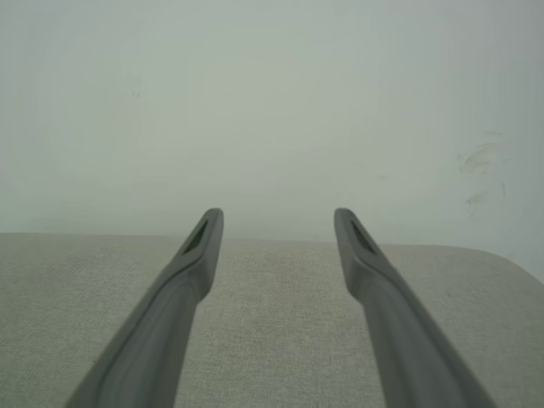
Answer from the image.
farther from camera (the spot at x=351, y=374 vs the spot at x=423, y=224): the spot at x=423, y=224
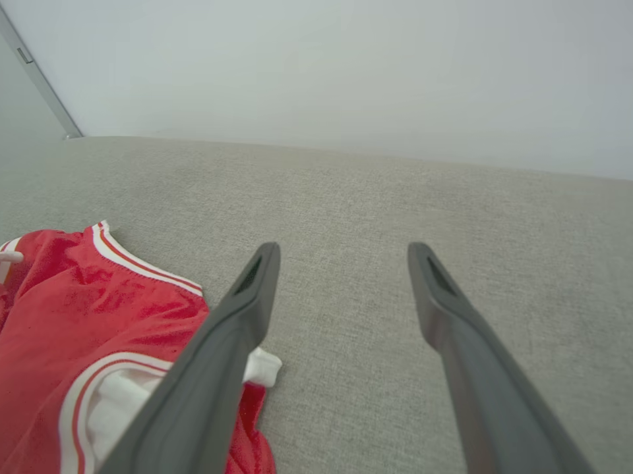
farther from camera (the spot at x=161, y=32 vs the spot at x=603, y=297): the spot at x=161, y=32
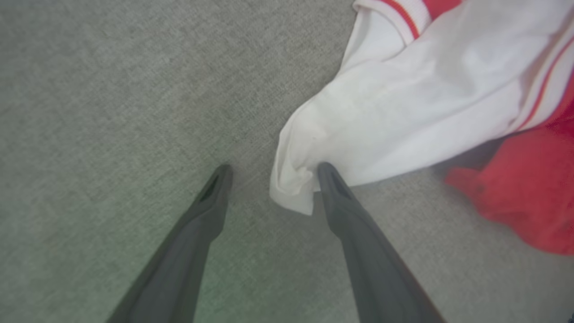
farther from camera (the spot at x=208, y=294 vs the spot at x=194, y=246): the spot at x=208, y=294
